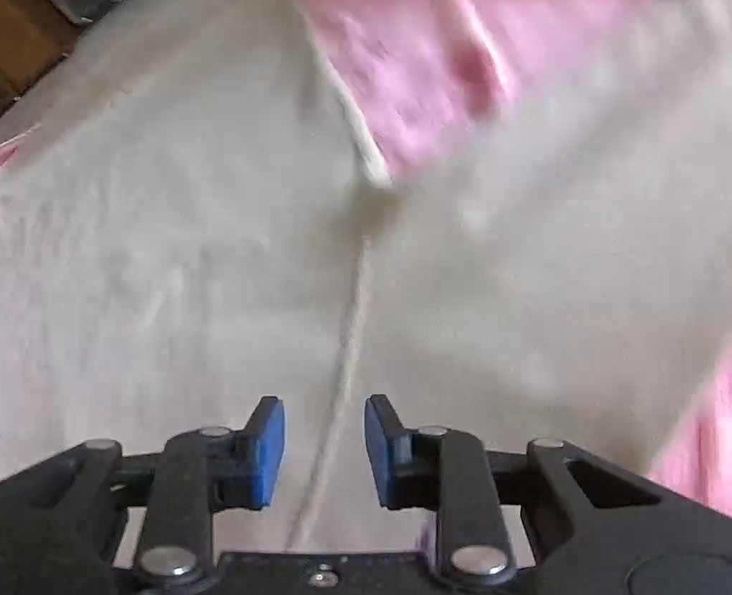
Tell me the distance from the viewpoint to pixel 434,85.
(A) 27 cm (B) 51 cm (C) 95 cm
(A) 27 cm
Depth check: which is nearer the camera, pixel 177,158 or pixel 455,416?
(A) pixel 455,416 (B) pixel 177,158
(A) pixel 455,416
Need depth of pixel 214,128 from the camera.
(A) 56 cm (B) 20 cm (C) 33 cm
(C) 33 cm
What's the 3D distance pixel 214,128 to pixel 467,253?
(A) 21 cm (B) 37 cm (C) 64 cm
(A) 21 cm
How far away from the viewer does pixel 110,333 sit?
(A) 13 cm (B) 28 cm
(B) 28 cm
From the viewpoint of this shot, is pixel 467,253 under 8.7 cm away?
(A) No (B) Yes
(A) No
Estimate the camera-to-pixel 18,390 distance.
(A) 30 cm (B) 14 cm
(A) 30 cm
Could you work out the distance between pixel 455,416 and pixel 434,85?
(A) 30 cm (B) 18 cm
(B) 18 cm
